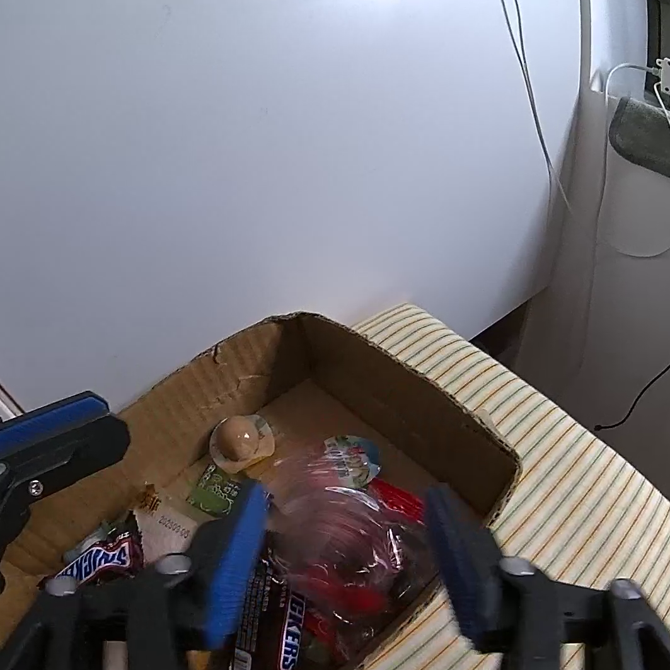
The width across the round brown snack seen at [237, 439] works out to 1.7 inches.
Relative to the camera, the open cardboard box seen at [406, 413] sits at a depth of 8.2 inches.
